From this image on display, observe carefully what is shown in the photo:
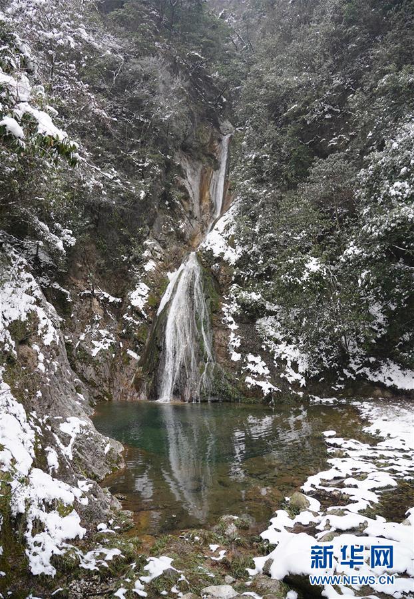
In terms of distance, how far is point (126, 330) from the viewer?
1728 cm

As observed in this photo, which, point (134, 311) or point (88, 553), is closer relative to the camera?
point (88, 553)

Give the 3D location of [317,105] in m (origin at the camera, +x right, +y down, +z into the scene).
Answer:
(5.73, -10.04, 17.78)

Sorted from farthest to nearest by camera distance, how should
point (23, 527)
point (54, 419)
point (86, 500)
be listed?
point (54, 419), point (86, 500), point (23, 527)

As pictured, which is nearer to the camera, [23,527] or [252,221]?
[23,527]

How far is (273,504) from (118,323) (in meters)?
13.7

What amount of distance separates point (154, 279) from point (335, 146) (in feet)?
37.8

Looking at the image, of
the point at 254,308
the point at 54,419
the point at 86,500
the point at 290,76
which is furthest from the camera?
the point at 290,76

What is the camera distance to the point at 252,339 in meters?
14.8

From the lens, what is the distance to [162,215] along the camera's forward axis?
22.1 m

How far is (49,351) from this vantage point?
625 cm

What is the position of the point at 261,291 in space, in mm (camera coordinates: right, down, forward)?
(2357, -329, 14750)

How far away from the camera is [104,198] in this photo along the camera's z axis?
56.1ft

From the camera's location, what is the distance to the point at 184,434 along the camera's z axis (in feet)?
29.7

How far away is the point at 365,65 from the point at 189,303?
14.3 meters

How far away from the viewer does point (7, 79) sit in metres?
3.61

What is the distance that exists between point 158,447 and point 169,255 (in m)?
14.4

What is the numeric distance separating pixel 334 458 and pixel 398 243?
751 centimetres

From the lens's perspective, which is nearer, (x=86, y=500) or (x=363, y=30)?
(x=86, y=500)

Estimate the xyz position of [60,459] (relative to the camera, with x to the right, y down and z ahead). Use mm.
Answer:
(-1894, 2065, 4434)

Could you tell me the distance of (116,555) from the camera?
3471 millimetres

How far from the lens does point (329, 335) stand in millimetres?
12656

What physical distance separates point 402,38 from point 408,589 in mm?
18943
